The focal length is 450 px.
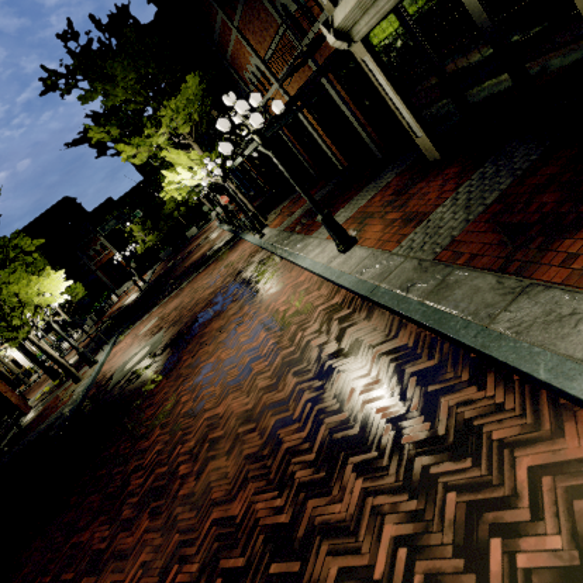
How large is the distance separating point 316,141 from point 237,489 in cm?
1661

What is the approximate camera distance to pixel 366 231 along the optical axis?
8.97 m

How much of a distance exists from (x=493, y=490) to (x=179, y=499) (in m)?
4.31

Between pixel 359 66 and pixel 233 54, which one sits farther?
pixel 233 54

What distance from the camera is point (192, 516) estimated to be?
5666 mm

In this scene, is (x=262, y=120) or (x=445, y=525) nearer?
(x=445, y=525)

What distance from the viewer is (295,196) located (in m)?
20.5

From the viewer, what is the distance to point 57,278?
18.1 metres

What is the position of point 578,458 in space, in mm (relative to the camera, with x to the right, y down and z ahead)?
(1804, 1037, 2822)

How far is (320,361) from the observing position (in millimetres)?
6345

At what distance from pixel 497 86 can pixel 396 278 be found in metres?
3.65

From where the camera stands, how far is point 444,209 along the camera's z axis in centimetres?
699

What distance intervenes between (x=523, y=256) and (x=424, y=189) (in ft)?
14.0

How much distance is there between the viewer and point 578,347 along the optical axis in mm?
3218

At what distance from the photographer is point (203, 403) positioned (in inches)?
325

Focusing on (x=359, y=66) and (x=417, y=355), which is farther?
(x=359, y=66)

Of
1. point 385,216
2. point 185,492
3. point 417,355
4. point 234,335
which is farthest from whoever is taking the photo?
point 234,335

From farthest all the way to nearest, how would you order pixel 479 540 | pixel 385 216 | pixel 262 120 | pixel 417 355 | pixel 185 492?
pixel 385 216, pixel 262 120, pixel 185 492, pixel 417 355, pixel 479 540

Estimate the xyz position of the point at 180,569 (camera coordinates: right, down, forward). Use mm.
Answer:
(-1069, 2732, 5038)

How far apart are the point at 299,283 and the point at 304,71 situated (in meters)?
8.40

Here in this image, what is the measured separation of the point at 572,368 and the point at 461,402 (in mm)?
1020

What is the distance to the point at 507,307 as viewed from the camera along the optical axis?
4105 millimetres

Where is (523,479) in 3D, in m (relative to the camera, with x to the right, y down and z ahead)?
(1.52, 1.21, 2.99)
